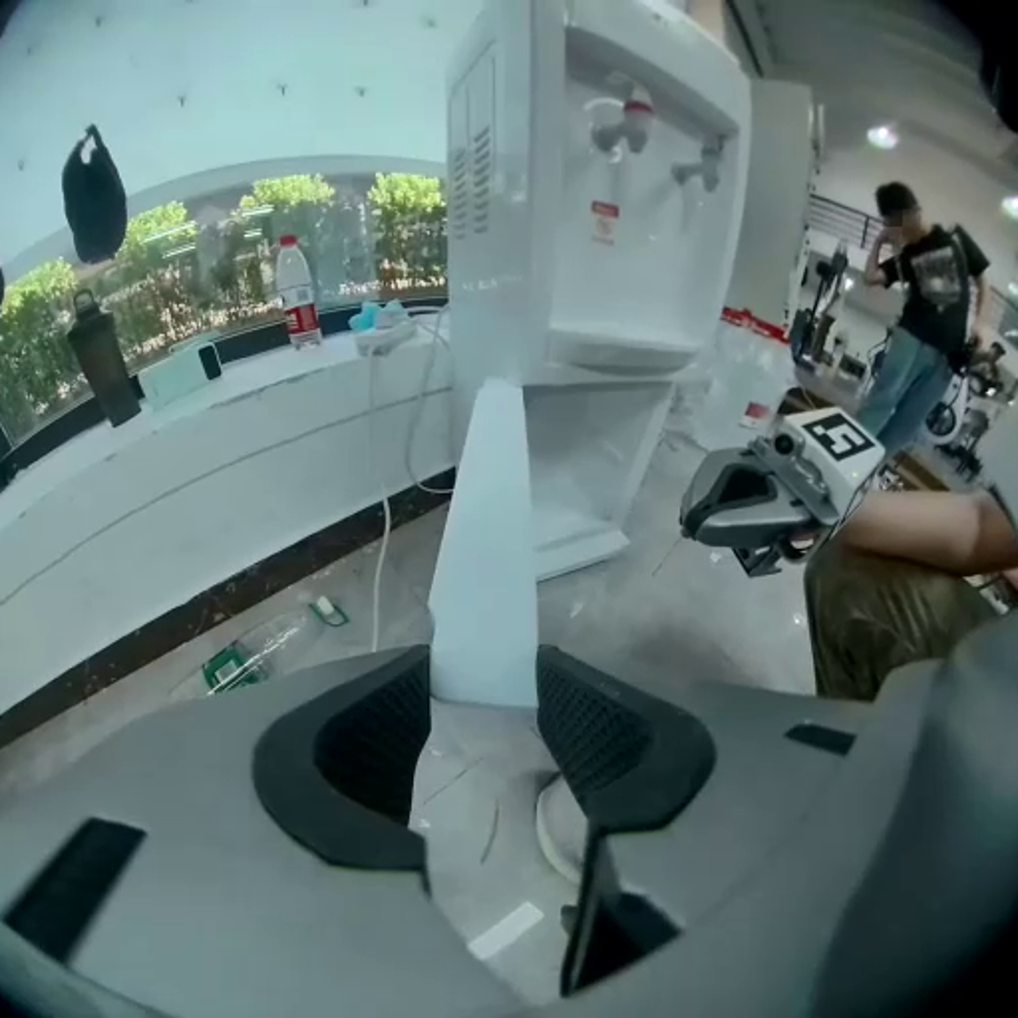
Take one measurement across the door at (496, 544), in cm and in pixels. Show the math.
Physical size ~ 3.9 cm
Endpoints: (440, 544), (533, 544)
Apparent size = 533 - 440 = 93 px
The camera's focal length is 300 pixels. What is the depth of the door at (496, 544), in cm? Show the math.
Distance = focal length * physical size / apparent size = 300 * 3.9 / 93 = 12.6 cm
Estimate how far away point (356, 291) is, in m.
0.63
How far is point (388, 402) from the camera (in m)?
0.51
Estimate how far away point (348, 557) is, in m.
0.61
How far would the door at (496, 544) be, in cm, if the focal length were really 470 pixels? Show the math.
Distance = focal length * physical size / apparent size = 470 * 3.9 / 93 = 19.7 cm
